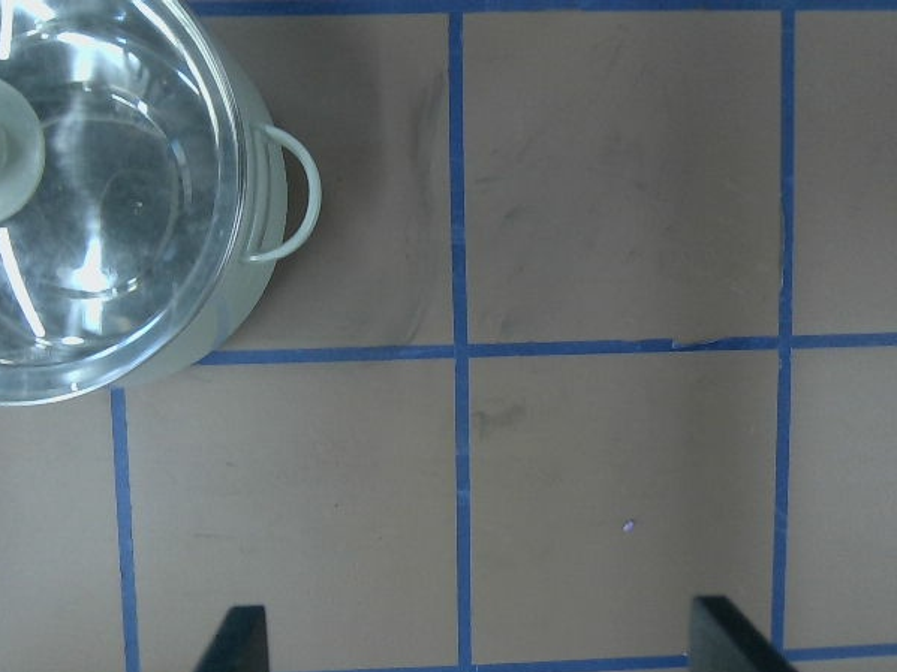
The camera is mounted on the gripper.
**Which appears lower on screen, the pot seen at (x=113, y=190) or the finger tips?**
The finger tips are lower in the picture.

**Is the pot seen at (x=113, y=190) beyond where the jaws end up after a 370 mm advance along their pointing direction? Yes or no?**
No

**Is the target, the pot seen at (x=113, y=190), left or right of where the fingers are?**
Looks like left.

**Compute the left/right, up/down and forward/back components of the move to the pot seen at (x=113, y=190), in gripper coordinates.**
Go 194 mm left, 134 mm up and 261 mm forward.

